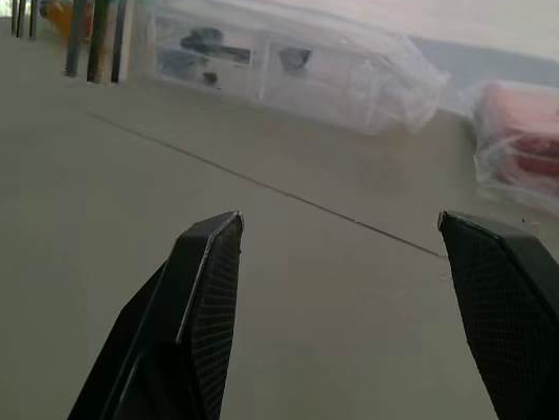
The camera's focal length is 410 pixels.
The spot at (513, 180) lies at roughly 14.6 inches from the camera.
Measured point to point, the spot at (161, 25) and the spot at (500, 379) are 21.7 inches apart.
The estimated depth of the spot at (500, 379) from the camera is 2.8 inches.
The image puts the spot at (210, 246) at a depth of 3.0 inches.
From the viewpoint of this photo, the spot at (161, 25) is 20.4 inches away.
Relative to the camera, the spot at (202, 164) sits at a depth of 14.2 inches.
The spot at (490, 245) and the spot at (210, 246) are 2.0 inches apart.
